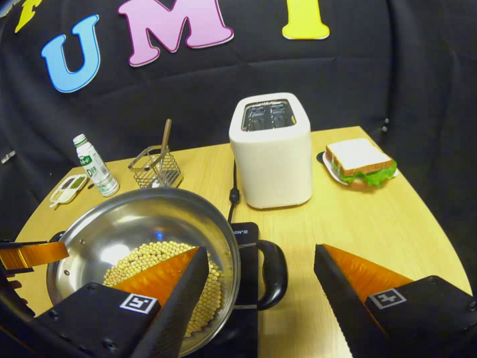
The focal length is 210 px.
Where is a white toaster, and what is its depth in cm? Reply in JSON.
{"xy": [270, 124], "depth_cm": 31.3}
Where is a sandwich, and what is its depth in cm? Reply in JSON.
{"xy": [362, 164], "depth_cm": 33.8}
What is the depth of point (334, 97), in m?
0.689
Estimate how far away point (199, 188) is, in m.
0.461
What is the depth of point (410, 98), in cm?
58.7
